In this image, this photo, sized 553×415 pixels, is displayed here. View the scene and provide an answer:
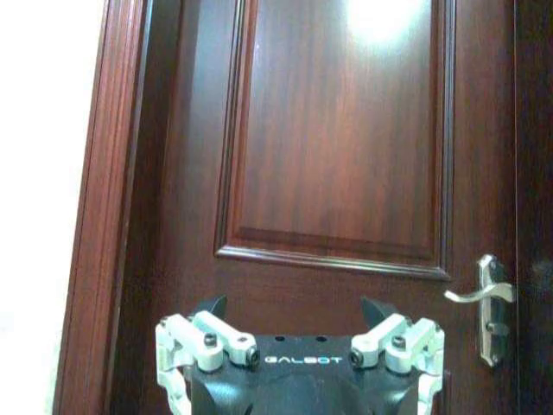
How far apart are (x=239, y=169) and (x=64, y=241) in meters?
0.313

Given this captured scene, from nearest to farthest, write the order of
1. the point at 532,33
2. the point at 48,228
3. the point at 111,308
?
the point at 111,308
the point at 48,228
the point at 532,33

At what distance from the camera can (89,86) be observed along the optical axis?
0.502m

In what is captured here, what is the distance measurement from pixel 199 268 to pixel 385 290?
0.355 metres

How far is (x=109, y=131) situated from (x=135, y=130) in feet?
0.132

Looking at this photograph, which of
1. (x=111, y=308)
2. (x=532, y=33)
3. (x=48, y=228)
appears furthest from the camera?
(x=532, y=33)

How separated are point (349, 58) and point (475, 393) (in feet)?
1.739

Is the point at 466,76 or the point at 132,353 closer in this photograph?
the point at 132,353

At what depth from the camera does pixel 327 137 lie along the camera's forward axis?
56.0 centimetres

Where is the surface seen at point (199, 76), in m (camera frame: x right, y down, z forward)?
(-0.167, -0.207, 0.578)

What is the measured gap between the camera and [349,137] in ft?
1.831

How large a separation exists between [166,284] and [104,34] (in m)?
0.349

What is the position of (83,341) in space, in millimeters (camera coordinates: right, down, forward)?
(-302, 150, 428)

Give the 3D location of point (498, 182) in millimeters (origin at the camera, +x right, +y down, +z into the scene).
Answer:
(417, -40, 536)

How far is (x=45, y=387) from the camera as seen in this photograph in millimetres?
432

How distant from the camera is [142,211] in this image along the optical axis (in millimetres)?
487

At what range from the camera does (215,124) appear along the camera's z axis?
1.862 ft

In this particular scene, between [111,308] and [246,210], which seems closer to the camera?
[111,308]

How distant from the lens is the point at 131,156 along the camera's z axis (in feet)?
1.518

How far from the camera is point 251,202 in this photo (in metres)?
0.551

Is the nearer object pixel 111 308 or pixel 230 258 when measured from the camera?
pixel 111 308

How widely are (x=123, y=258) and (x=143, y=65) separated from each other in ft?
0.810

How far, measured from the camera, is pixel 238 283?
1.764 ft
